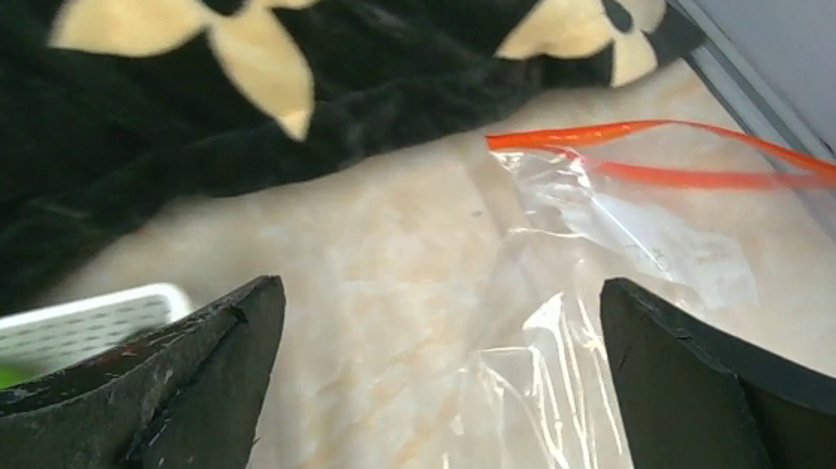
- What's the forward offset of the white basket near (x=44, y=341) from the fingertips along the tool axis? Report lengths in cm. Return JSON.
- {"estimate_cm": 7.3}
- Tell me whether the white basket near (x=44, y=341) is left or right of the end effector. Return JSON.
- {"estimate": "left"}
